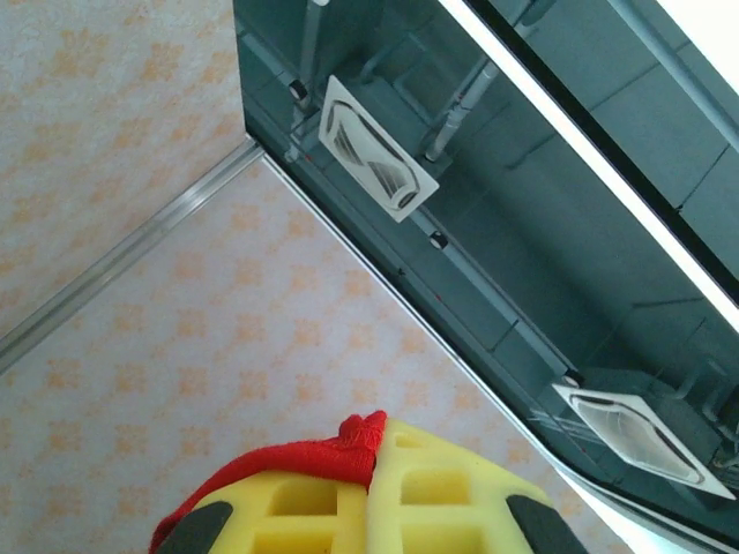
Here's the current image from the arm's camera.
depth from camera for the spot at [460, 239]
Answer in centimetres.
~349.0 centimetres.
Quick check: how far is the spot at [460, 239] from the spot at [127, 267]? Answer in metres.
~3.001 metres.
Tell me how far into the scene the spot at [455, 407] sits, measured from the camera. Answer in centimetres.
~81.3 centimetres.
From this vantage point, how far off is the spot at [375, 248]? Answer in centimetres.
~413.3 centimetres.
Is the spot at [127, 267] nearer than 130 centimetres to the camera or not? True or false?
True.
